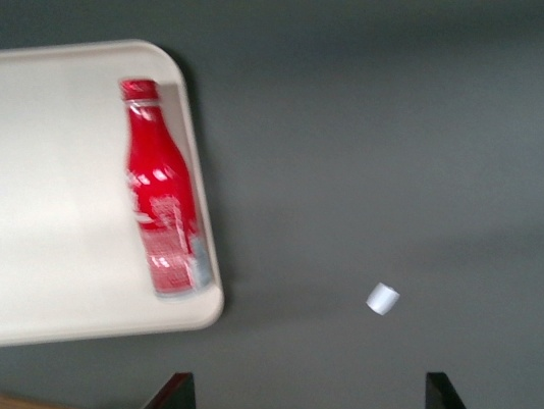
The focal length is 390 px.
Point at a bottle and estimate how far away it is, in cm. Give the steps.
Pixel: (163, 204)
Edge pixels: (137, 80), (184, 292)
Apparent size = √((184 - 137)² + (292 - 80)²) = 217 px
Actual size ≈ 18.7 cm
Depth = focal length · actual size / apparent size = 390 · 18.7 / 217 = 33.6 cm
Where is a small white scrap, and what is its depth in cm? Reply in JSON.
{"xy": [381, 299], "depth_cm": 41.1}
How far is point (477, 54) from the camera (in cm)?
34.9
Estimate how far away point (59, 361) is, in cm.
41.7
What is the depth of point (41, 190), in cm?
36.9
